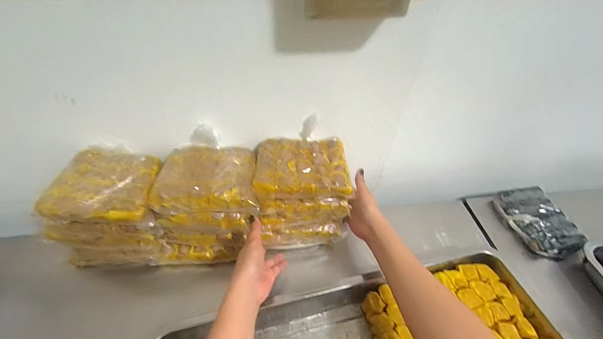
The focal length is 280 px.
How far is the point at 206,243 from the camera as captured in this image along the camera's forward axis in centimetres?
49.6

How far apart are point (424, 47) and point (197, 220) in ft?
1.393

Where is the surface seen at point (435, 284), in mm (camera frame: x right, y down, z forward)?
(162, 139, 335)

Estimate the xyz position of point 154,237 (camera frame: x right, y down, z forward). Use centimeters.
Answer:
(-23.9, 11.1, 45.1)

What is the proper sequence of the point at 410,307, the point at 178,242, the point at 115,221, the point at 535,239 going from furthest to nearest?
the point at 535,239 → the point at 178,242 → the point at 115,221 → the point at 410,307

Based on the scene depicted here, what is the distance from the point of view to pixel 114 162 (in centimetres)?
44.0

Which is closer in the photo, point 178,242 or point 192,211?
point 192,211

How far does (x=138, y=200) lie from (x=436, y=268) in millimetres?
497

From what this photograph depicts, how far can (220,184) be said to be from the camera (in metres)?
0.420

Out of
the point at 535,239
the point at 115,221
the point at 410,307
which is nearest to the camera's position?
the point at 410,307

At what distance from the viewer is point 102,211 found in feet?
1.272

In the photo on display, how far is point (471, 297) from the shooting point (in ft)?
1.465

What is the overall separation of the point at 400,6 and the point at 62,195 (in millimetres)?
508

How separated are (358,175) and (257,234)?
21.7 centimetres

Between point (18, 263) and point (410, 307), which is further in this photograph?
point (18, 263)

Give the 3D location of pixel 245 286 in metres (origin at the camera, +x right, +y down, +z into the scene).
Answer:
(-0.069, 0.145, 0.344)

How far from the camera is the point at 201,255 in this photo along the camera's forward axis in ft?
1.604

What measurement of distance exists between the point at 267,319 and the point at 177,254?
0.635 ft

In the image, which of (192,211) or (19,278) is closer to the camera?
(192,211)

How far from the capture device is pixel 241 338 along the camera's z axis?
29.5cm

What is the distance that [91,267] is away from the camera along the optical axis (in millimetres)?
505

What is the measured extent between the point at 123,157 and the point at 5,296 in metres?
0.355

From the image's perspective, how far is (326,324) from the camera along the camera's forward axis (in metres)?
0.446
